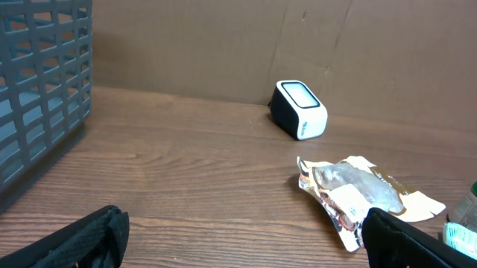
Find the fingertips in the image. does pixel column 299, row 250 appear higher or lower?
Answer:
lower
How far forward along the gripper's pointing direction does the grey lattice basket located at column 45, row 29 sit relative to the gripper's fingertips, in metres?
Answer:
0.205 metres
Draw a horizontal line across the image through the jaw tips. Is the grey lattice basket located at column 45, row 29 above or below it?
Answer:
above
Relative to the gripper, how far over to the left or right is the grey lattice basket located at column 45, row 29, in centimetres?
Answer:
20.4 centimetres to the left
